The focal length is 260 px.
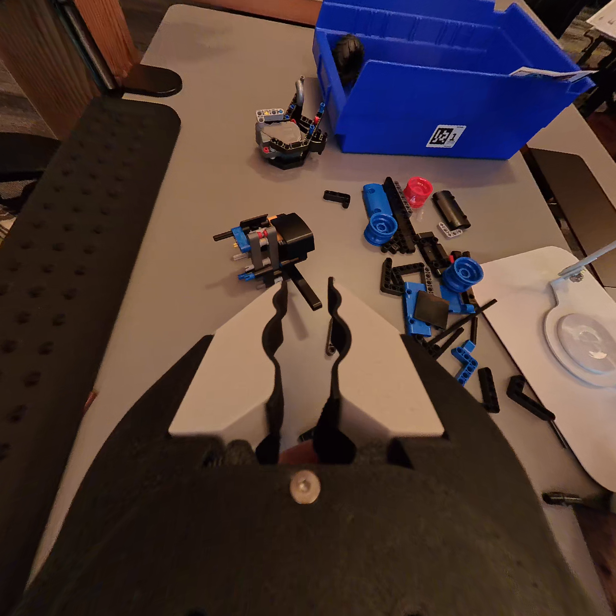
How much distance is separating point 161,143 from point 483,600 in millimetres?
391

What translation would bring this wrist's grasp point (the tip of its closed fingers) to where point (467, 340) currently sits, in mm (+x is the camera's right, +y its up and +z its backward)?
(153, -46, -96)

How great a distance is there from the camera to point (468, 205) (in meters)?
0.339

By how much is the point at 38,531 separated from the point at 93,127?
0.359 m

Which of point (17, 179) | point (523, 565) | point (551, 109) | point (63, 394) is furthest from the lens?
point (17, 179)

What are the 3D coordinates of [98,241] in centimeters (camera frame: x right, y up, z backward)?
(-18.2, 5.8, -22.4)

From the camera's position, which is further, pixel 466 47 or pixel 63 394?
pixel 466 47

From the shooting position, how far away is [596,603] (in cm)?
18.0

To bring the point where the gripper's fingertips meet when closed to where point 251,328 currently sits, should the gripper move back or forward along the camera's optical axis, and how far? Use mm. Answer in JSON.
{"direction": "back", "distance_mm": 56}

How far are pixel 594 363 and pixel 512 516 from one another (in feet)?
1.022

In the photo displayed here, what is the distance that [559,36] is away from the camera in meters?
0.663

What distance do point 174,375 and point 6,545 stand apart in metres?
0.183

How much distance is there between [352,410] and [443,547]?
0.031m

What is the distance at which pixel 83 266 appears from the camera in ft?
0.698

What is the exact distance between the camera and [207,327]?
0.227 metres

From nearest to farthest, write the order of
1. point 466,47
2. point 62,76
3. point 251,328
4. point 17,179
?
1. point 251,328
2. point 17,179
3. point 466,47
4. point 62,76

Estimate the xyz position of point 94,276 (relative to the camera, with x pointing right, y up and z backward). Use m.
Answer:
(-0.175, 0.026, -0.212)

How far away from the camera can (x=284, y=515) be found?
0.150 feet

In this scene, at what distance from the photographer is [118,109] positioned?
0.296m

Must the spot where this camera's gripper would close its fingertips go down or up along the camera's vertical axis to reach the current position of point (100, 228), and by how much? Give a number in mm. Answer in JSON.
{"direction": "up", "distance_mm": 56}

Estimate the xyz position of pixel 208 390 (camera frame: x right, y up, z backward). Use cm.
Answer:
(-2.8, -2.3, -7.2)

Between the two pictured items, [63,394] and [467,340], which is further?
[467,340]

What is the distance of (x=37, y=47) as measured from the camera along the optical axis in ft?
1.429

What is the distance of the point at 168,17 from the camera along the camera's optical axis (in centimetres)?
43.2

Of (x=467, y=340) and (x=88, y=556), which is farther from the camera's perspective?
(x=467, y=340)

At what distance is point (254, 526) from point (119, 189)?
308 mm

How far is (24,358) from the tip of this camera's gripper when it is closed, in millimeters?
204
